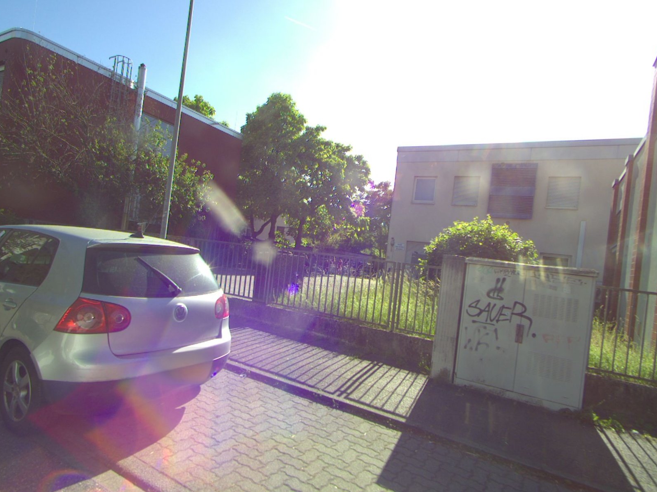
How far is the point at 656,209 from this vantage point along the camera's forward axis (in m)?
7.80

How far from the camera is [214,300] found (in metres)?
3.47

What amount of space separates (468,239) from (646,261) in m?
3.41

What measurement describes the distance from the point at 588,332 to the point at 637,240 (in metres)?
5.81

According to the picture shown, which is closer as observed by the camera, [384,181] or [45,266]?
[45,266]

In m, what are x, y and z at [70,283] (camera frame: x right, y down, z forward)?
(-1.85, 0.26, 2.82)

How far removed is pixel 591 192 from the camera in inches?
769

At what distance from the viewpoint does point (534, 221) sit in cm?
2056

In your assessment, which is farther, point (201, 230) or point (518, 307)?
point (201, 230)

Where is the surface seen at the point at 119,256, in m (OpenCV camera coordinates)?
(-1.60, 0.08, 3.03)

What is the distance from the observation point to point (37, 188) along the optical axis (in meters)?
17.2

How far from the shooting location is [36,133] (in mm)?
15673

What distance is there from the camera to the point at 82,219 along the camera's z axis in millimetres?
16095

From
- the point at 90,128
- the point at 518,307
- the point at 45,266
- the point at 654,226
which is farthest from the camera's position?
the point at 90,128

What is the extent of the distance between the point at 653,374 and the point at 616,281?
22.2 ft

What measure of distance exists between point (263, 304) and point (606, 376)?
5320mm

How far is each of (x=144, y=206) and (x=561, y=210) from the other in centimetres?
1978

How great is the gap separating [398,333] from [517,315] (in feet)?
6.39

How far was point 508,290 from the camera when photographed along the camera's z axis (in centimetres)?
494

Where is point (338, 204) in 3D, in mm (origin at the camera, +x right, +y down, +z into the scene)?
(675, -2919, 30008)

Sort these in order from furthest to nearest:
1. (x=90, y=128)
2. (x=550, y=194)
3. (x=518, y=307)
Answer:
(x=550, y=194), (x=90, y=128), (x=518, y=307)

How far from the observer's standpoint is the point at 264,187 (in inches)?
1101

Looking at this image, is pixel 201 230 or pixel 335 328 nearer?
pixel 335 328
